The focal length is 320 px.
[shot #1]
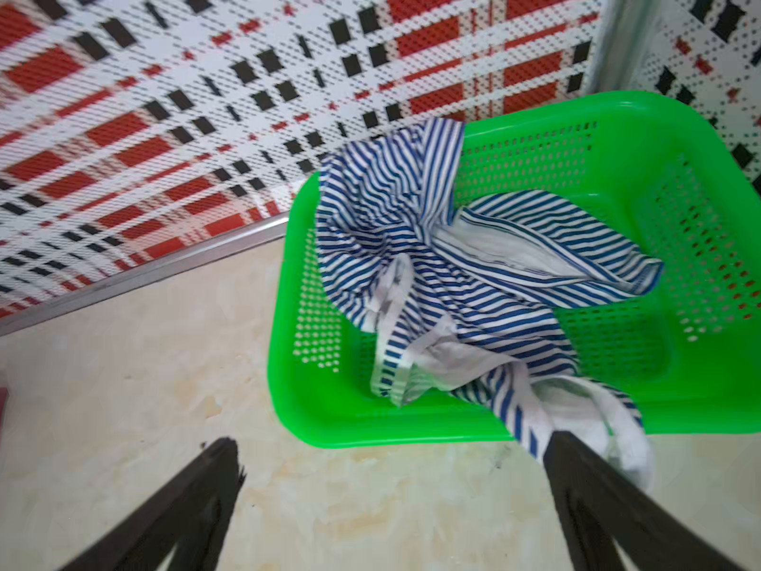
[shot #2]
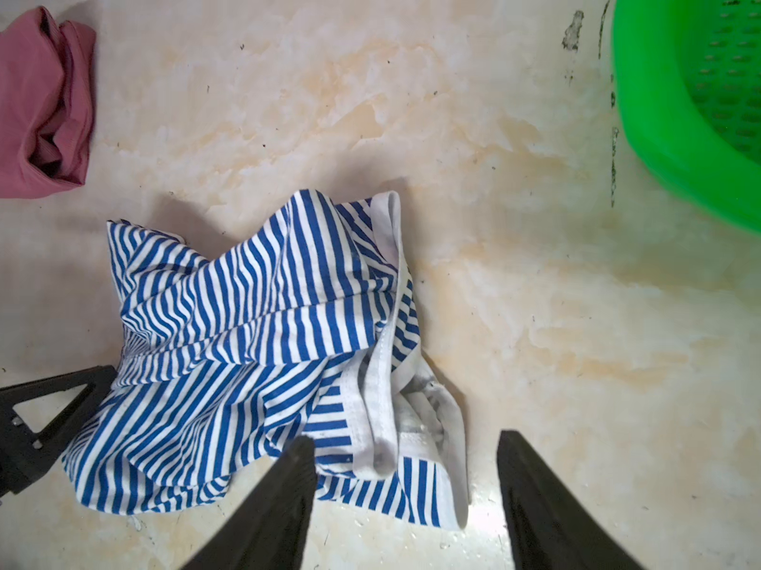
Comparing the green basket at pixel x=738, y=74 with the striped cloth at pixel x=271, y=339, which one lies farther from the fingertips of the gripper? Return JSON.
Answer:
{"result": "green basket"}
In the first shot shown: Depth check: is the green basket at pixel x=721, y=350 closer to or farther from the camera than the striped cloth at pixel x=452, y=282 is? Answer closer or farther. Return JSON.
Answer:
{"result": "closer"}
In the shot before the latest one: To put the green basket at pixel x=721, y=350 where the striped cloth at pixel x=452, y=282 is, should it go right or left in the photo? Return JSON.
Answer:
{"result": "left"}
